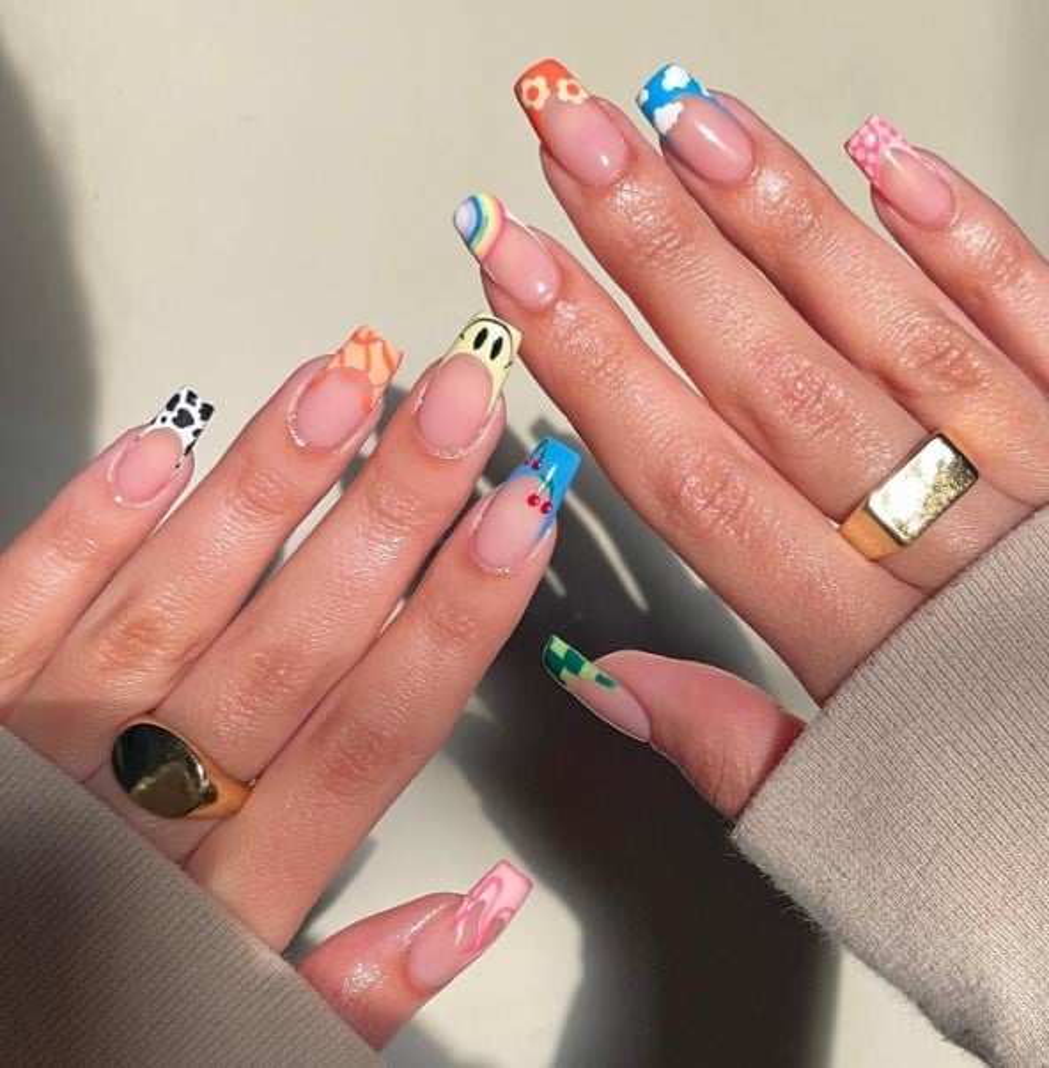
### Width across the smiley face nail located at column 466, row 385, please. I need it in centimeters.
Maybe 1.0 centimeters.

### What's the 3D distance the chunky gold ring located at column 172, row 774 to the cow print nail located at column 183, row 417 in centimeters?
5.2 centimeters

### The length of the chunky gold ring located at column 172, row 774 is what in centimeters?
I'd say 2.0 centimeters.

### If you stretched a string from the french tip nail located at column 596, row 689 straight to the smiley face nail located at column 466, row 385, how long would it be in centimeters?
Straight line: 5.4 centimeters.

